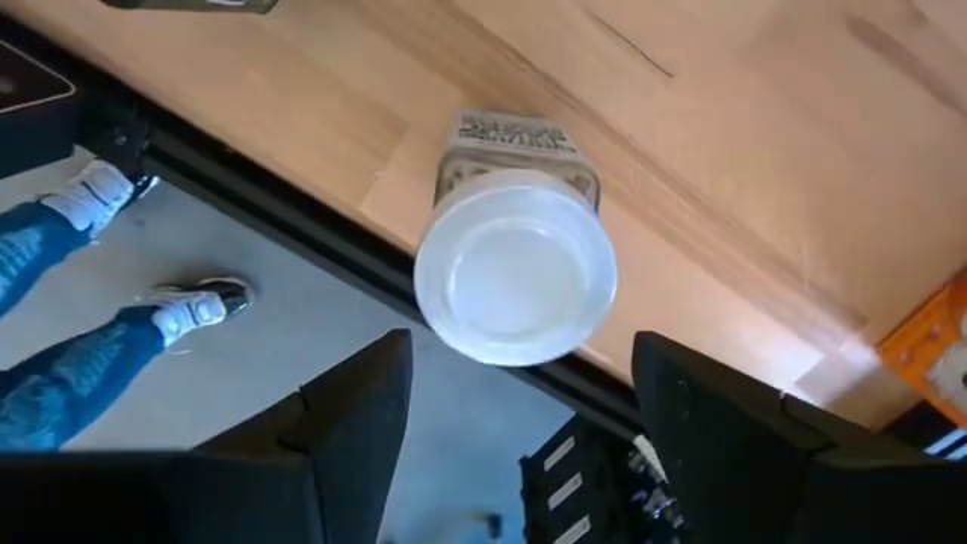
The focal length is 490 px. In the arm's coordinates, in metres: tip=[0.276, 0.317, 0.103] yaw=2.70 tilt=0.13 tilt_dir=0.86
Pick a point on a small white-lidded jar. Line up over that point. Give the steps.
Small white-lidded jar: pixel (514, 287)
Going straight down, the gripper lands at: (527, 340)
Offset right in the picture ≈ -0.003 m
Offset up in the picture ≈ 0.014 m
Picture right, in the arm's axes = (cos(yaw), sin(yaw)) = (cos(2.70), sin(2.70)) = (-0.904, 0.427)
Picture up, in the arm's axes = (-sin(yaw), cos(yaw)) = (-0.427, -0.904)
Move = offset right × picture right + offset up × picture up = -0.003 × (-0.904, 0.427) + 0.014 × (-0.427, -0.904) = (-0.003, -0.014) m
New position = tip + move = (0.276, 0.317) + (-0.003, -0.014) = (0.273, 0.303) m
Length of the move = √((-0.003)² + (-0.014)²) = 0.014 m
Lined up before moving (within 0.02 m)? 0.014 < 0.02, so yes
